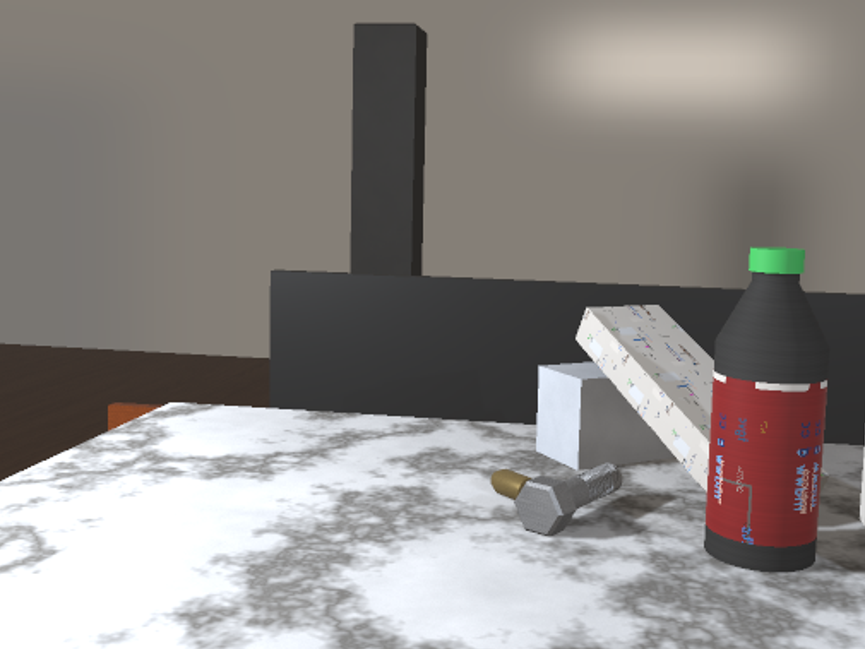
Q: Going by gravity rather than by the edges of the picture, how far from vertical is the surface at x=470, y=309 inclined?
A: 0°.
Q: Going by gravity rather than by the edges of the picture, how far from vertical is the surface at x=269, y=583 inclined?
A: 90°.
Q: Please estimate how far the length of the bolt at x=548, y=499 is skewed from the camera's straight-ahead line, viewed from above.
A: 40°.
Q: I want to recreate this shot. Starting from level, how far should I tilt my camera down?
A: 8°.
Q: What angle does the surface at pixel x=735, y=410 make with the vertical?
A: 0°.
